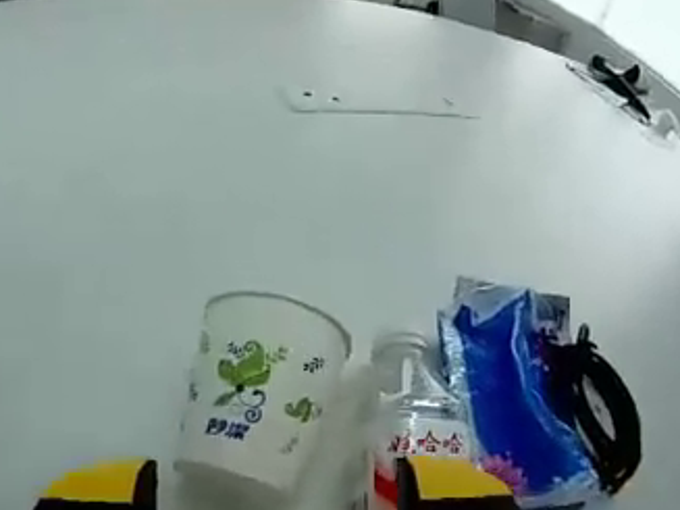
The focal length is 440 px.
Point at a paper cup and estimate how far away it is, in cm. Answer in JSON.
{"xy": [271, 357], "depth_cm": 17.7}
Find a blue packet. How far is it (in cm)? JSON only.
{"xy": [498, 325], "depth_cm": 24.6}
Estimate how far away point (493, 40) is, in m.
1.038
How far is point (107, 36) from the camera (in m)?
0.541
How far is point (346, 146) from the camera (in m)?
0.418
